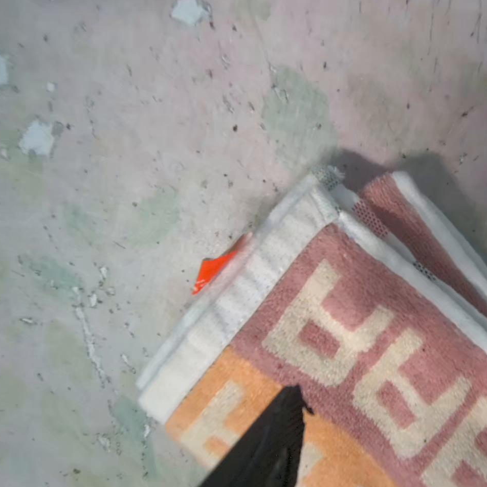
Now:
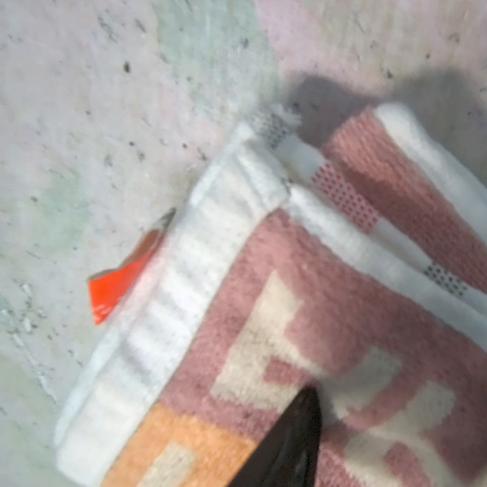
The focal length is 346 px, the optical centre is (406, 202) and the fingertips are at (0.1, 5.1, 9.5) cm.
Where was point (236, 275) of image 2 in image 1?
[300, 261]
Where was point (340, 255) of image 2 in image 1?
[365, 249]
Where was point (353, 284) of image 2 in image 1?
[371, 266]
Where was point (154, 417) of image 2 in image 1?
[224, 357]
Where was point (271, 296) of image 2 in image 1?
[318, 275]
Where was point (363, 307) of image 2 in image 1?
[376, 279]
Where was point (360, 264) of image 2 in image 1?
[376, 254]
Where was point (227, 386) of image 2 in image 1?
[273, 340]
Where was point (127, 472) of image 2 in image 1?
[196, 401]
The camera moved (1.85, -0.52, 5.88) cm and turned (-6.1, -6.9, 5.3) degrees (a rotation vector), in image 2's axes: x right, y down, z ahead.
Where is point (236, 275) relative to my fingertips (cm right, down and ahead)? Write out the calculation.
In image 1: (300, 261)
Lens distortion: small
Corrected for the turn = (300, 261) rotated by (6.1, 6.9, -5.3) degrees = (349, 230)
Disparity in x = 349 - 236 = 113 px
Pixels from centre = 349 - 406 = -57 px
Depth = (focal length * move right - pixels from centre * move ahead) / disparity = (346 * 1.85 - (-57) * 5.88) / 113 = (640.1 - (-335.16)) / 113 = 975.26 / 113 = 8.6 cm
Right of the camera = (x - centre x) * depth / focal length = (236 - 406) * 8.6 / 346 = -4.2 cm
Down from the camera = (y - centre y) * depth / focal length = (275 - 202) * 8.6 / 346 = 1.8 cm
From the fingertips = (right, down, depth) - fingertips = (-4.2, 1.8, 8.6) - (0.1, 5.1, 9.5) = (-4.3, -3.3, -0.9) cm
Between the fingers? no
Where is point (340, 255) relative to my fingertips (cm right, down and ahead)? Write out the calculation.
In image 1: (365, 249)
Lens distortion: small
Corrected for the turn = (365, 249) rotated by (6.1, 6.9, -5.3) degrees = (410, 213)
Disparity in x = 410 - 340 = 70 px
Pixels from centre = 410 - 406 = 4 px
Depth = (focal length * move right - pixels from centre * move ahead) / disparity = (346 * 1.85 - 4 * 5.88) / 70 = (640.1 - 23.52) / 70 = 616.58 / 70 = 8.8 cm
Right of the camera = (x - centre x) * depth / focal length = (340 - 406) * 8.8 / 346 = -1.7 cm
Down from the camera = (y - centre y) * depth / focal length = (255 - 202) * 8.8 / 346 = 1.3 cm
From the fingertips = (right, down, depth) - fingertips = (-1.7, 1.3, 8.8) - (0.1, 5.1, 9.5) = (-1.8, -3.8, -0.7) cm
Between the fingers? no
